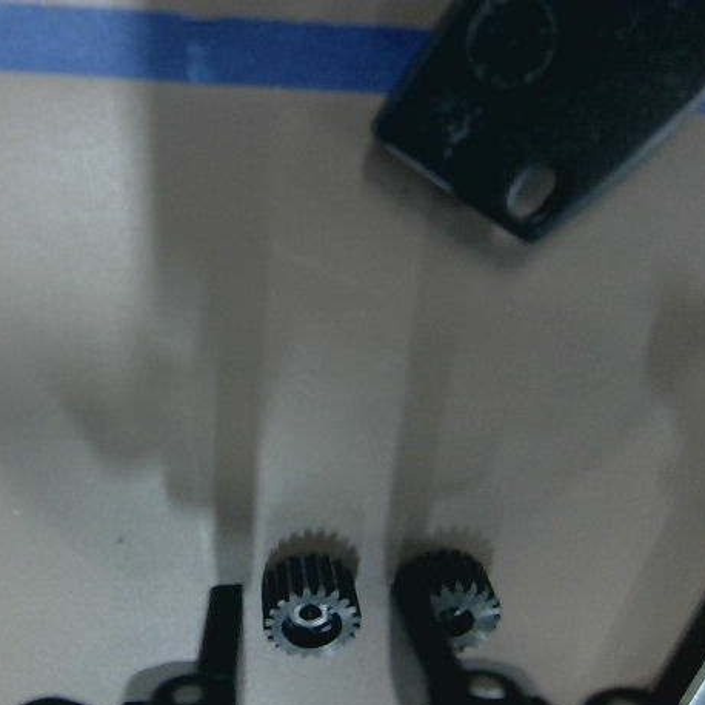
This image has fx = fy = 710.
Relative to where the jaws point in the wrist view, the small black gear at column 311, row 616 is 0.3 cm up.
